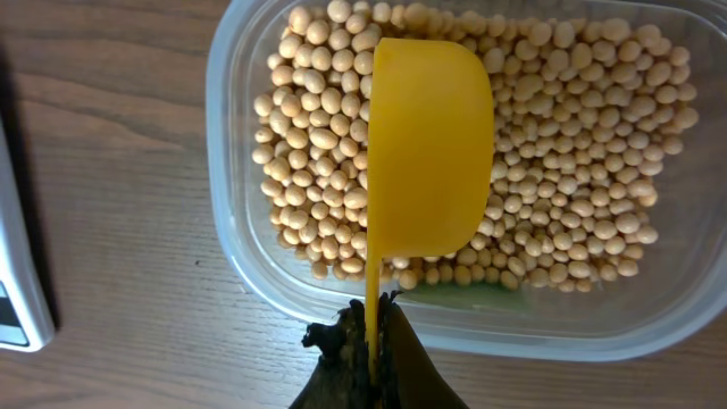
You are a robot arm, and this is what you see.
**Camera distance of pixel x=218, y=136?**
Roughly 11.2 centimeters

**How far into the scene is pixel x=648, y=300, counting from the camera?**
Roughly 11.9 centimeters

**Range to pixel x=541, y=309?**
Roughly 12.9 centimeters

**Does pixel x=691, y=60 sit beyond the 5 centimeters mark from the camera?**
Yes

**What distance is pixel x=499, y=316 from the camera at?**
Roughly 12.7 centimeters

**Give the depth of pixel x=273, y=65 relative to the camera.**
Roughly 11.4 centimeters

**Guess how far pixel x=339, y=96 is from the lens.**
Roughly 11.9 centimeters

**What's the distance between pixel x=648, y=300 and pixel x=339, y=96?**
Roughly 12.0 centimeters

